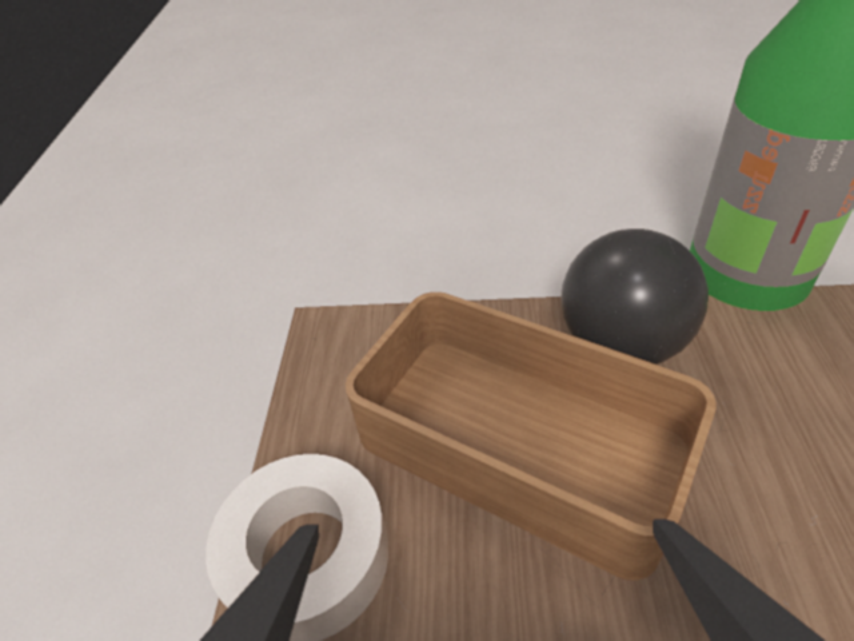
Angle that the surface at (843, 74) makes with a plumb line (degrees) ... 28
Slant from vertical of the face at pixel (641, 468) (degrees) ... 90
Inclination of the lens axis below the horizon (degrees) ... 45
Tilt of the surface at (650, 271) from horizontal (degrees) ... 26
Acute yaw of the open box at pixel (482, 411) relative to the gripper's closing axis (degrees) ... 31
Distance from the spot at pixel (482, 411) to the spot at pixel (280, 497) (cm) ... 8.4
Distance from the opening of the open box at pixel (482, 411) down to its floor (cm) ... 2.9
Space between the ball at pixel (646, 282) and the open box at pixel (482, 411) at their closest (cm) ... 0.6
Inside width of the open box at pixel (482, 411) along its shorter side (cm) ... 5.9
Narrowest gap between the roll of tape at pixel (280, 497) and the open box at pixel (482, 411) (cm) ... 1.6
